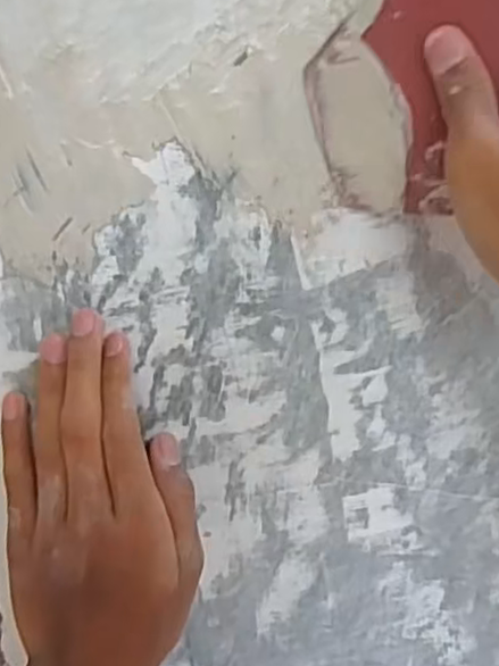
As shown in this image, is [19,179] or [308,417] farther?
[308,417]

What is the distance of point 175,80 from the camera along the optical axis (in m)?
0.336

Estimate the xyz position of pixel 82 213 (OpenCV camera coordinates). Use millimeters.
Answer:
(-73, -52, 340)

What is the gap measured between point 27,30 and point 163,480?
0.659 ft

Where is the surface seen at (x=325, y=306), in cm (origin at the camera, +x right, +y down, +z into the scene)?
(3.6, -1.2, 37.1)

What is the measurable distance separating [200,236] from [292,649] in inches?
8.76

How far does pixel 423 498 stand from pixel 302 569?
0.239 ft

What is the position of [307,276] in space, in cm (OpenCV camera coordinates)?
(2.7, -2.6, 36.6)

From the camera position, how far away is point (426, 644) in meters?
0.417

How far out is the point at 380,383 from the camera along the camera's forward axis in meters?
0.384

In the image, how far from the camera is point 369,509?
396 mm

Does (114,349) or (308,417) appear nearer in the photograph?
(114,349)

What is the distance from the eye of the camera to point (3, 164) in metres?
0.331

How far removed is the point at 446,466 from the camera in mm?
399

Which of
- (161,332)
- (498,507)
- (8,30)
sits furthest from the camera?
(498,507)

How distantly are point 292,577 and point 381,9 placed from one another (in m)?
0.270

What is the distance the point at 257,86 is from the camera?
13.56 inches

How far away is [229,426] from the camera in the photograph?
14.74 inches

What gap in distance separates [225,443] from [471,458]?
0.129 m

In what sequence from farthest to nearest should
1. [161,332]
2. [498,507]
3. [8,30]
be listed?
[498,507]
[161,332]
[8,30]

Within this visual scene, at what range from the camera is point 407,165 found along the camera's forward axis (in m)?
0.345

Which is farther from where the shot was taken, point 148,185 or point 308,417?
point 308,417

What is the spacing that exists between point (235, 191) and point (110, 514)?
0.505 ft
